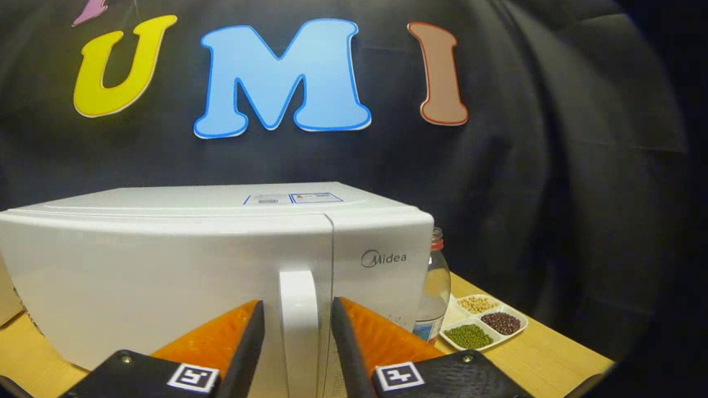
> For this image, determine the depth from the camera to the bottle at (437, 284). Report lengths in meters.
0.236
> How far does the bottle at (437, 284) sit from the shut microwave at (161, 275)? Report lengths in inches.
8.9
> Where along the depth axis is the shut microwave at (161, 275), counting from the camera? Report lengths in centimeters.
12.0
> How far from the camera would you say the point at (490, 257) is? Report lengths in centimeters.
63.4
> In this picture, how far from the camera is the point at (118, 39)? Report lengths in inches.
14.1
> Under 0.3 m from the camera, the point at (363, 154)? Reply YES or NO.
NO.
